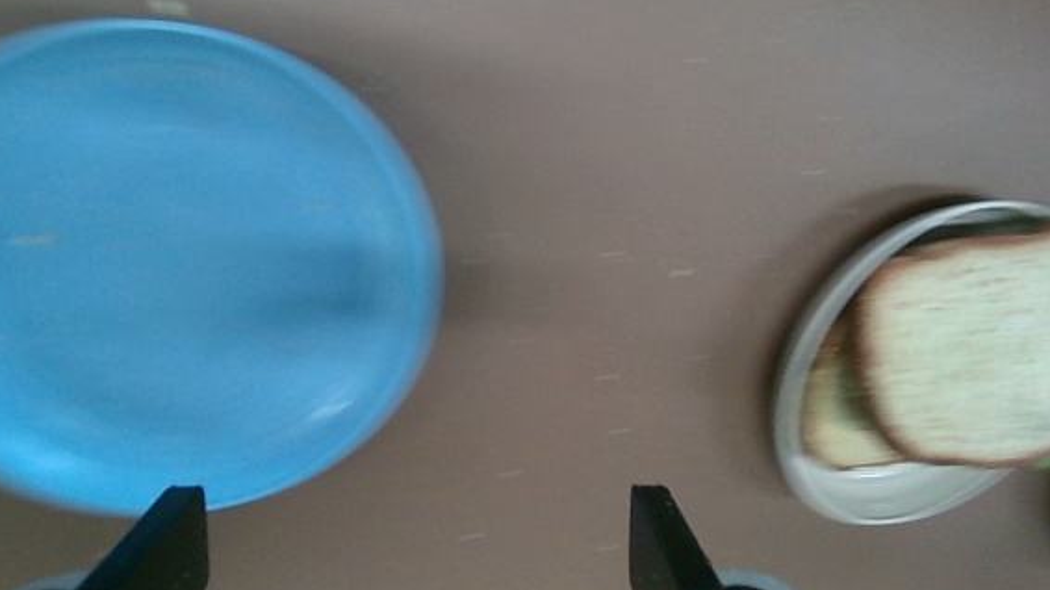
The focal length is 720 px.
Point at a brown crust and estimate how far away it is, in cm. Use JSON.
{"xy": [976, 243], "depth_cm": 36.7}
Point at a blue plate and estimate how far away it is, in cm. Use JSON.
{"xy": [153, 247], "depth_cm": 28.1}
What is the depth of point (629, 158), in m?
0.327
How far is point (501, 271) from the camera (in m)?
0.330
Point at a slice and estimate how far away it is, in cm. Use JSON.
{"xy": [956, 314], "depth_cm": 36.5}
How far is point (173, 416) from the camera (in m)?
0.304
